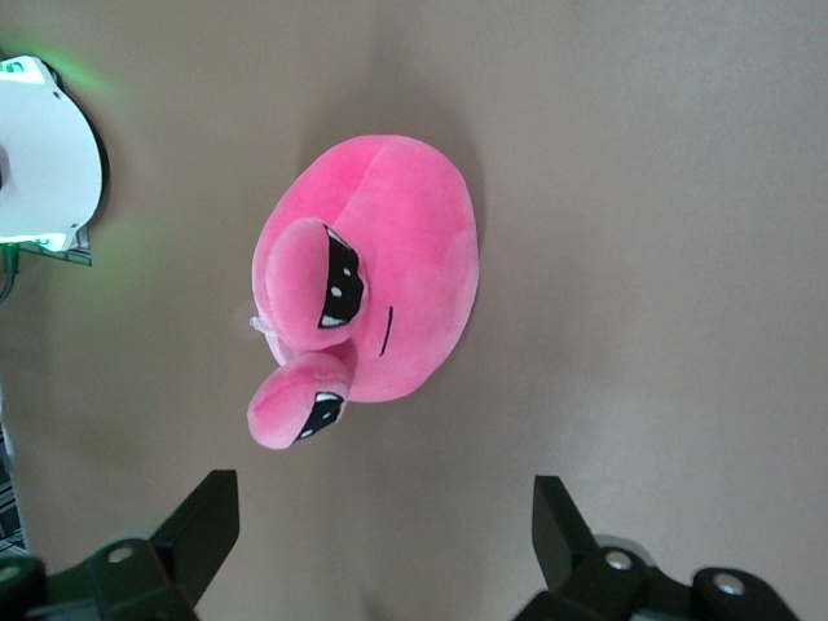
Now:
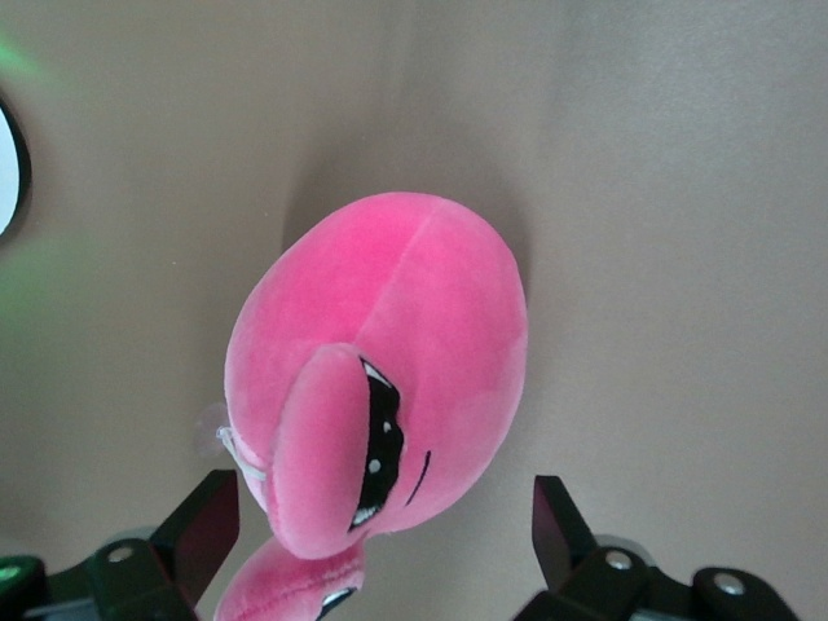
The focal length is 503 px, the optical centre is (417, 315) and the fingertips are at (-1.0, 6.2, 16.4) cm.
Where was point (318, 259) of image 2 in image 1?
[309, 183]
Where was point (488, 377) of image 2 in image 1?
[433, 254]
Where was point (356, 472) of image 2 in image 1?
[319, 285]
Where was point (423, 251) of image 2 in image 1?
[380, 168]
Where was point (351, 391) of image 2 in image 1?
[313, 237]
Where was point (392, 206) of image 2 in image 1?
[361, 142]
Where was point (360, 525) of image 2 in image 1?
[329, 330]
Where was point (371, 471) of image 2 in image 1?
[334, 294]
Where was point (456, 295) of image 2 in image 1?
[404, 196]
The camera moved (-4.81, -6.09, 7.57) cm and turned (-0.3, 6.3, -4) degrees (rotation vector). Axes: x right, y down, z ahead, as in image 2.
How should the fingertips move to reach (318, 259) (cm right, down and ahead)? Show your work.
In image 1: (309, 183)
Lens distortion: small
Without the rotation = (309, 183) rotated by (0.3, -6.3, 4) degrees = (259, 167)
Disparity in y = 167 − 259 = -92 px
Pixels from centre = 167 − 315 = -148 px
Depth = (focal length × move down − pixels from centre × move ahead) ÷ disparity = (503 × (-6.09) − (-148) × 7.57) ÷ (-92) = (-3063.27 − (-1120.36)) ÷ (-92) = -1942.91 ÷ (-92) = 21.1 cm
Right of the camera = (x − centre x) × depth ÷ focal length = (318 − 417) × 21.1 ÷ 503 = -4.2 cm
Down from the camera = (y − centre y) × depth ÷ focal length = (259 − 315) × 21.1 ÷ 503 = -2.3 cm
From the fingertips = (right, down, depth) − fingertips = (-4.2, -2.3, 21.1) − (-1.0, 6.2, 16.4) = (-3.2, -8.5, 4.7) cm
Between the fingers? no
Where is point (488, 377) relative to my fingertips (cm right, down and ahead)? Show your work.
In image 1: (433, 254)
Lens distortion: small
Without the rotation = (433, 254) rotated by (0.3, -6.3, 4) degrees = (382, 251)
Disparity in y = 251 − 377 = -126 px
Pixels from centre = 251 − 315 = -64 px
Depth = (focal length × move down − pixels from centre × move ahead) ÷ disparity = (503 × (-6.09) − (-64) × 7.57) ÷ (-126) = (-3063.27 − (-484.48)) ÷ (-126) = -2578.79 ÷ (-126) = 20.5 cm
Right of the camera = (x − centre x) × depth ÷ focal length = (488 − 417) × 20.5 ÷ 503 = 2.9 cm
Down from the camera = (y − centre y) × depth ÷ focal length = (377 − 315) × 20.5 ÷ 503 = 2.5 cm
From the fingertips = (right, down, depth) − fingertips = (2.9, 2.5, 20.5) − (-1.0, 6.2, 16.4) = (3.9, -3.7, 4.1) cm
Between the fingers? no
